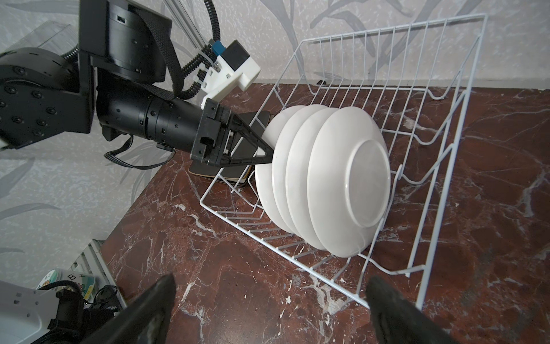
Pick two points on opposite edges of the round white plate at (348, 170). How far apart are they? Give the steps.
Real size ≈ 19.0 cm
Edge pixels: (348, 107), (348, 256)
Apparent size = 256 − 107 = 149 px
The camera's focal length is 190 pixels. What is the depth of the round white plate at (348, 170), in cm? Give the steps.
Distance from the camera = focal length × real size / apparent size = 190 × 19.0 / 149 = 24.2 cm
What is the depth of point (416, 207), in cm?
31.7
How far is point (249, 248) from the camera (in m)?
0.399
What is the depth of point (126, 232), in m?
0.591
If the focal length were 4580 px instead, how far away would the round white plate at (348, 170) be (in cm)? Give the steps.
Distance from the camera = focal length × real size / apparent size = 4580 × 19.0 / 149 = 584.0 cm
